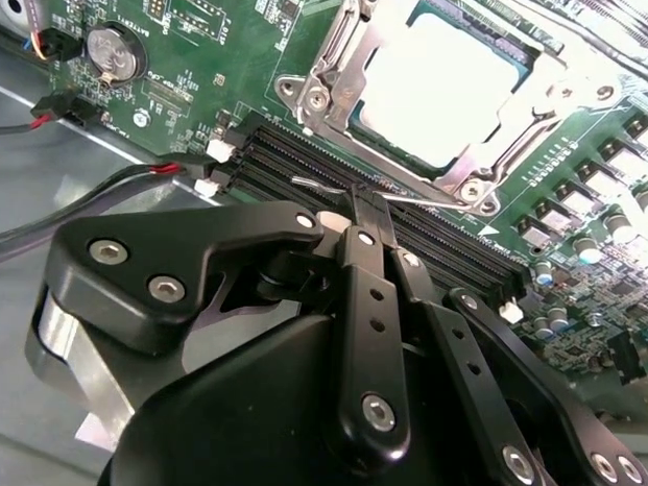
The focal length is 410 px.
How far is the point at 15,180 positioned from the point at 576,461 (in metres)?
0.195

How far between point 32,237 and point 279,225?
81 millimetres

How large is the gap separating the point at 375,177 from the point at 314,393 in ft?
0.383

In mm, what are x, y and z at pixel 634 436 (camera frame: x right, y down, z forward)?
(128, 80, 169)

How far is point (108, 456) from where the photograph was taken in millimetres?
115

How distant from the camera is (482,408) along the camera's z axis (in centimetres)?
7.4

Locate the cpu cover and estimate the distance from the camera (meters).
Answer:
(332, 78), 0.145 meters

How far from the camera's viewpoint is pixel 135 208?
0.568ft

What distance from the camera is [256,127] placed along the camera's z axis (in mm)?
160

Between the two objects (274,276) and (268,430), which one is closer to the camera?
(268,430)

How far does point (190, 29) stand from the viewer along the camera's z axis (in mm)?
151

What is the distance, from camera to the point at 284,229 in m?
0.107

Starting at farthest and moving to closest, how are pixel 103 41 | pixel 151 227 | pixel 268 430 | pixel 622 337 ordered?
1. pixel 622 337
2. pixel 103 41
3. pixel 151 227
4. pixel 268 430

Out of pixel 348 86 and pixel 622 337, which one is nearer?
pixel 348 86

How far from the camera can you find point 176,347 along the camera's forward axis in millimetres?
74

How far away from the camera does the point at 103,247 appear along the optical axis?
0.074 m

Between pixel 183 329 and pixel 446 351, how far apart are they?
0.175ft

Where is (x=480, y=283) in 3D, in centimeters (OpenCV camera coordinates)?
(7.4, 1.9, 19.4)

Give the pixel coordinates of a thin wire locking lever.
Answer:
(316, 185)
